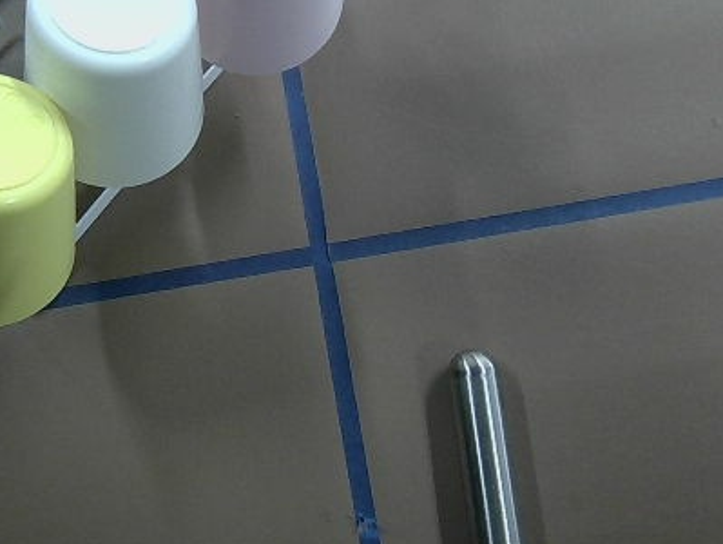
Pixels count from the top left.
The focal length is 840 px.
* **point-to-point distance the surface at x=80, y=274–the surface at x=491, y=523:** 233mm
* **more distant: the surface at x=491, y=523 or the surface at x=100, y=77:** the surface at x=491, y=523
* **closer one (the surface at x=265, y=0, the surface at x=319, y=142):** the surface at x=265, y=0
